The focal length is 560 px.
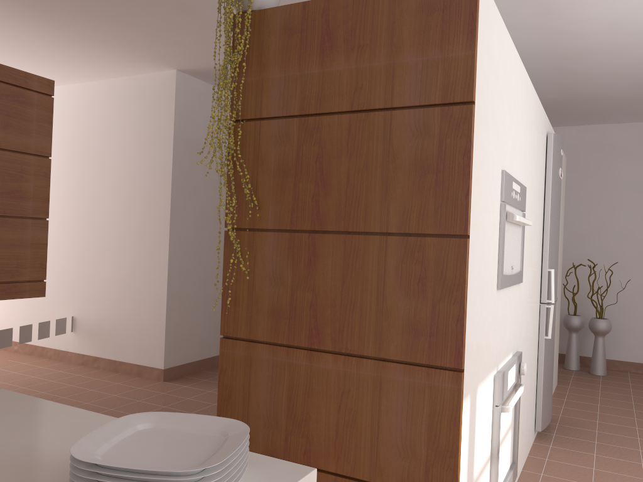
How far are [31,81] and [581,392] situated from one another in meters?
4.60

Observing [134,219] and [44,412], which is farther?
[134,219]

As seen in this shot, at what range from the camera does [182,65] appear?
14.2 feet

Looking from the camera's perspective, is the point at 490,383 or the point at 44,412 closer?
the point at 44,412

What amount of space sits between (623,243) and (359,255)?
480 cm

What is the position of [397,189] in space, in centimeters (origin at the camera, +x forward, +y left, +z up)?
(176, -24, 16)

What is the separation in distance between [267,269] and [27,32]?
294 centimetres

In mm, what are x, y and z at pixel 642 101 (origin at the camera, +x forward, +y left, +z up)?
(4811, -2775, 1207)

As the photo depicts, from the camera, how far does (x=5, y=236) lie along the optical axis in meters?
2.86

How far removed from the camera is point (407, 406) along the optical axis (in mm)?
1731

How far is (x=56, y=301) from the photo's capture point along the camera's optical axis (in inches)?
199

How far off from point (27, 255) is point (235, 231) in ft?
5.20

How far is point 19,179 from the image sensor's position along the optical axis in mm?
2923

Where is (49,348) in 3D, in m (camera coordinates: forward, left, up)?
(5.08, 2.48, -0.98)

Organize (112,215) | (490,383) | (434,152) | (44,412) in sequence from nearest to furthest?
(44,412)
(434,152)
(490,383)
(112,215)

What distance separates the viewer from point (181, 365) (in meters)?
4.62

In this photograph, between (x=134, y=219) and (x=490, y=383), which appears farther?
(x=134, y=219)

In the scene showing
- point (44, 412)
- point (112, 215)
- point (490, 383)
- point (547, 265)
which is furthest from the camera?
point (112, 215)

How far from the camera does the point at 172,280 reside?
14.8 feet

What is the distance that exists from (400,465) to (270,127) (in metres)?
1.21

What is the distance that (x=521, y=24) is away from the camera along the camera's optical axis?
328 centimetres

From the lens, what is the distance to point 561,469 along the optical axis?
9.82 ft

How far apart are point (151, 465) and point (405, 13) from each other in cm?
152
